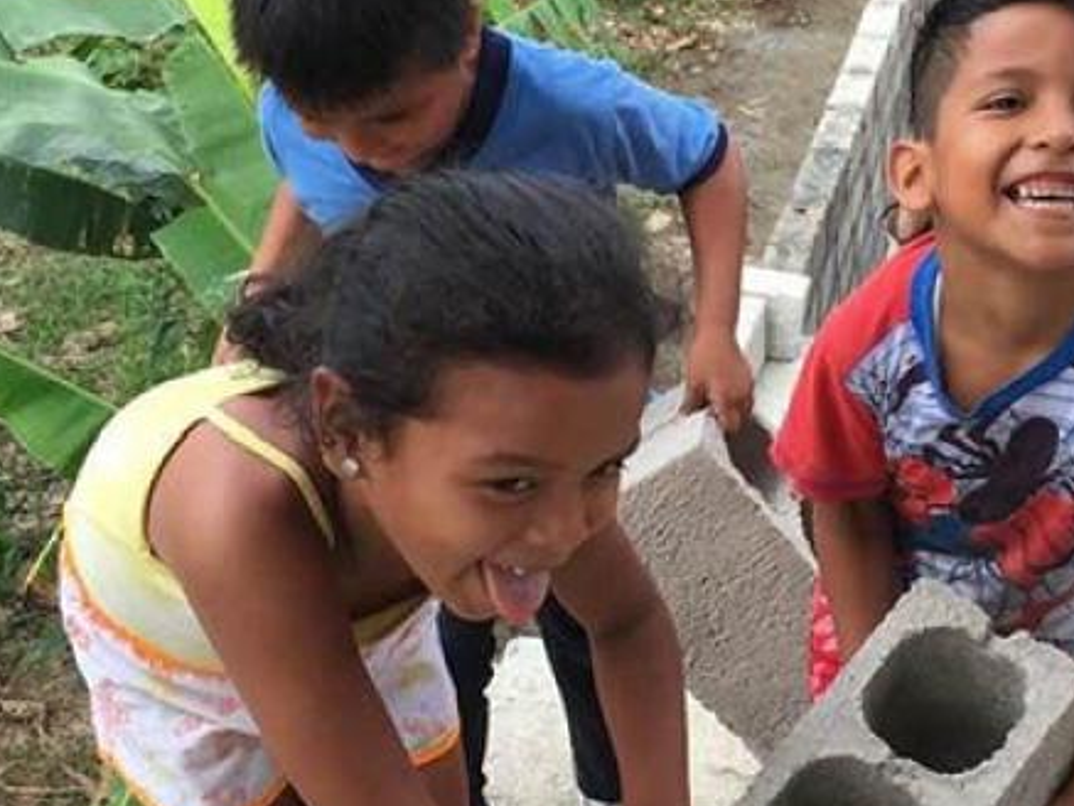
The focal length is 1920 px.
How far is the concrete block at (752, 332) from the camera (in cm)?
508.2
